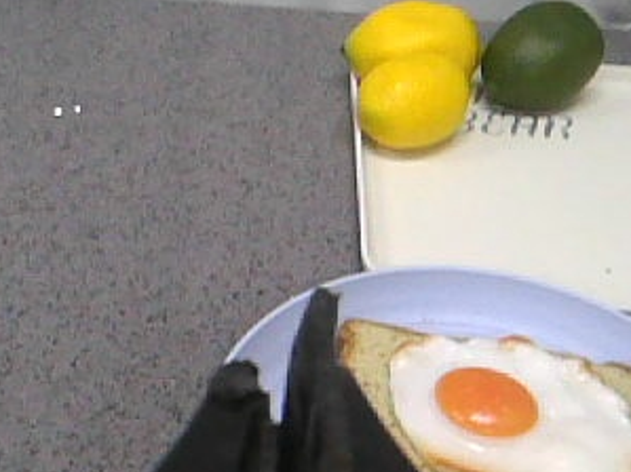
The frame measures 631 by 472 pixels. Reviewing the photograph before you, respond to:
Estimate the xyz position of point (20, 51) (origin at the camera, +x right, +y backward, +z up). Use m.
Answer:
(-0.200, -0.693, 0.125)

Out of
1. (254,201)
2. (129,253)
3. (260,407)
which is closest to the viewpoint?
(260,407)

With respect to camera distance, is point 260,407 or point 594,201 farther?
point 594,201

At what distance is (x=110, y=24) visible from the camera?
74.1 centimetres

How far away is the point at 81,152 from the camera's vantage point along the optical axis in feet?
1.97

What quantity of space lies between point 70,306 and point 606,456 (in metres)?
0.25

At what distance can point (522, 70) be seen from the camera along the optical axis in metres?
0.65

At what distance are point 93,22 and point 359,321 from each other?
0.38 metres

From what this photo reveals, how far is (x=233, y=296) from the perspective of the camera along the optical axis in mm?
508

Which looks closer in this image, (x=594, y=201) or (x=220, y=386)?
(x=220, y=386)

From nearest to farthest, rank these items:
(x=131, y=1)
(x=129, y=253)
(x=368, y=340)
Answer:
(x=368, y=340) → (x=129, y=253) → (x=131, y=1)

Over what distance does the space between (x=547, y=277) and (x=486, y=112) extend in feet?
0.56

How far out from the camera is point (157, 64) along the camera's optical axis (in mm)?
696

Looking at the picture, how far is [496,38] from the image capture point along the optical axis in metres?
0.66

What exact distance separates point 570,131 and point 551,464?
0.32 m

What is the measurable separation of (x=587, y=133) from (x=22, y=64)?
372 mm

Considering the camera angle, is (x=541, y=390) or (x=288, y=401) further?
(x=541, y=390)

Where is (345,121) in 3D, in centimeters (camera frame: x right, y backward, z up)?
(1.9, -65.4, 7.3)

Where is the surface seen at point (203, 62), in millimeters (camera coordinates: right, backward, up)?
(-77, -704, 119)

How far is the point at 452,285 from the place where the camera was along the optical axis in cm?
48.7

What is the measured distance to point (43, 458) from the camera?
418mm

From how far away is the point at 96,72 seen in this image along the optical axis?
67.8 centimetres

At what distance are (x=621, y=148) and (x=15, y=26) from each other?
420 millimetres
